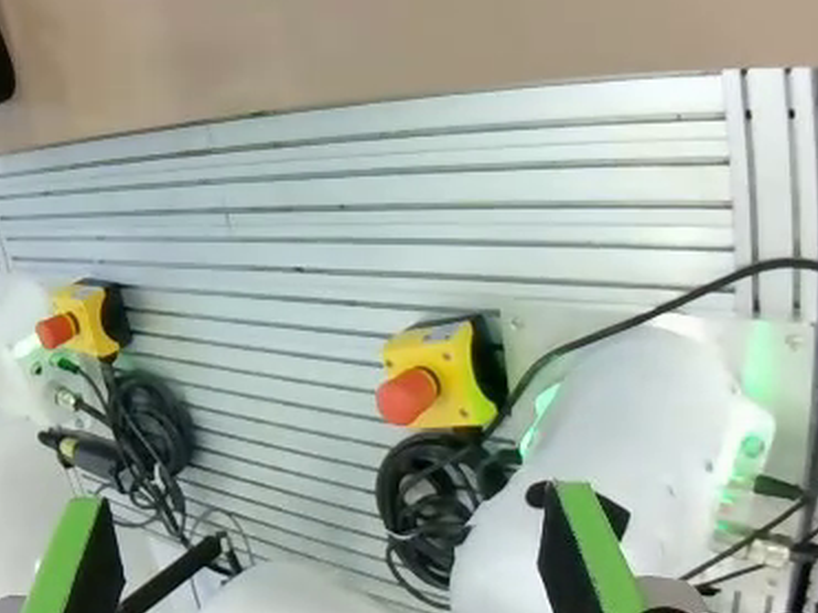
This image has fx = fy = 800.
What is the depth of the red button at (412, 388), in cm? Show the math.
Physical size ≈ 4.9 cm
Endpoints: (384, 417), (429, 372)
Apparent size = sqrt((429 - 384)^2 + (417 - 372)^2) = 64 px
Distance from the camera = focal length * physical size / apparent size = 800 * 4.9 / 64 = 61.3 cm
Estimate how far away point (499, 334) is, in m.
0.64
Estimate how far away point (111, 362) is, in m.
1.01
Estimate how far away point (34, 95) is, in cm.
68.2
